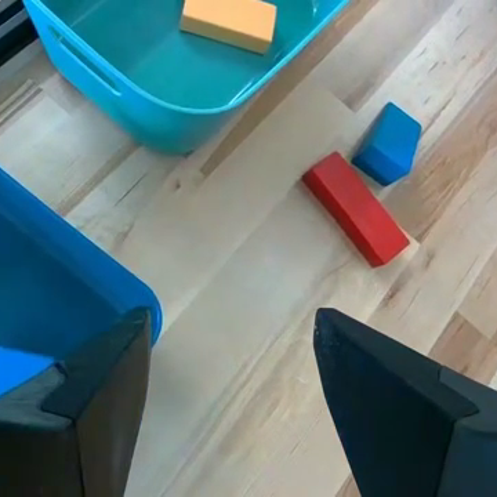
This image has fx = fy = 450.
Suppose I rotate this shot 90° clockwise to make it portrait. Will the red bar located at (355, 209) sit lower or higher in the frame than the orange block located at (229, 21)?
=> lower
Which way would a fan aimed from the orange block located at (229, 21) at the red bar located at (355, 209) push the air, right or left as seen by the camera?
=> right
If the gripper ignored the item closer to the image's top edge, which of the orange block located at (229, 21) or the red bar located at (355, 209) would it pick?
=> the red bar
